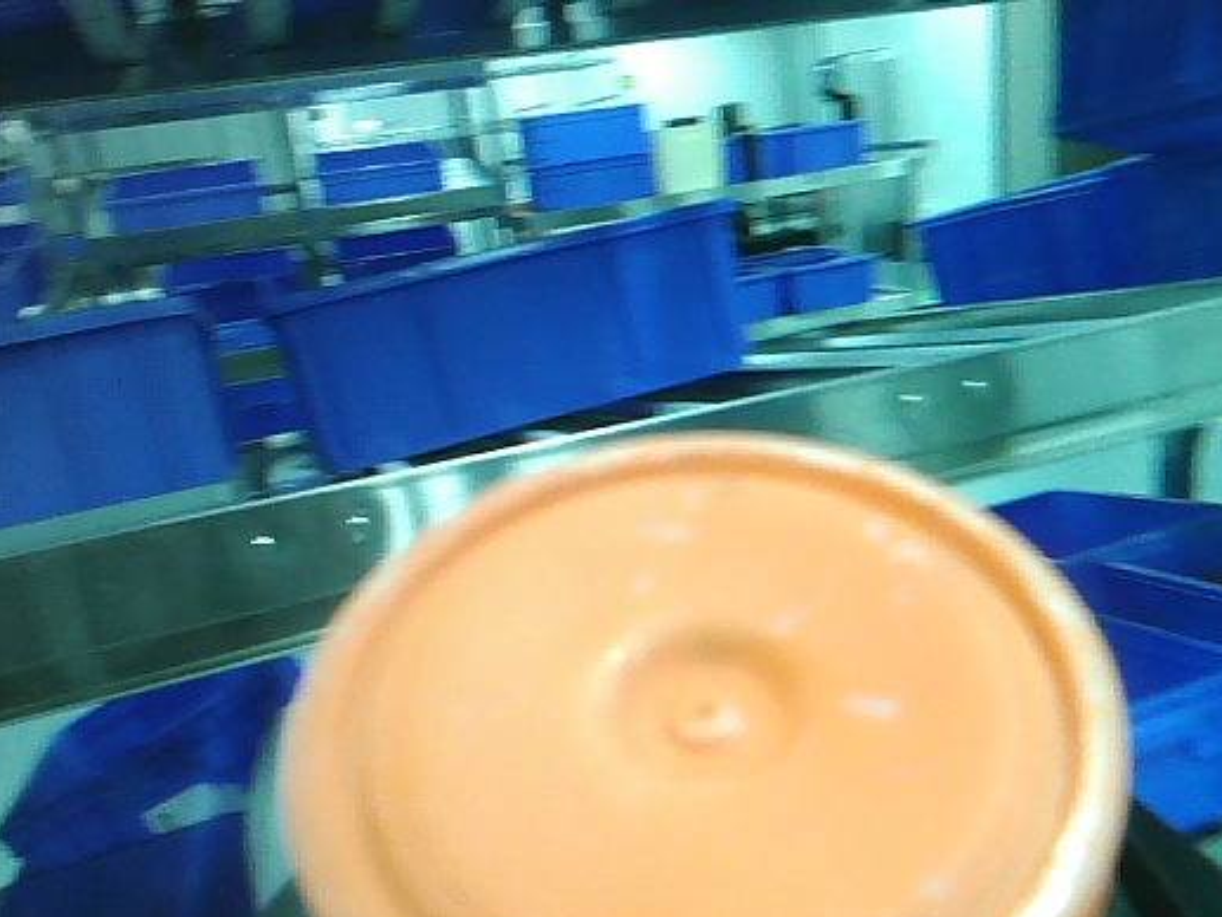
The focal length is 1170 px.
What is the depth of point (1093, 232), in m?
1.464
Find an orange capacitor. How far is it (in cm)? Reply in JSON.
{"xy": [707, 766], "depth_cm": 7.8}
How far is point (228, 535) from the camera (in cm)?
75.7
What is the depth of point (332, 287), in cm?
101.8
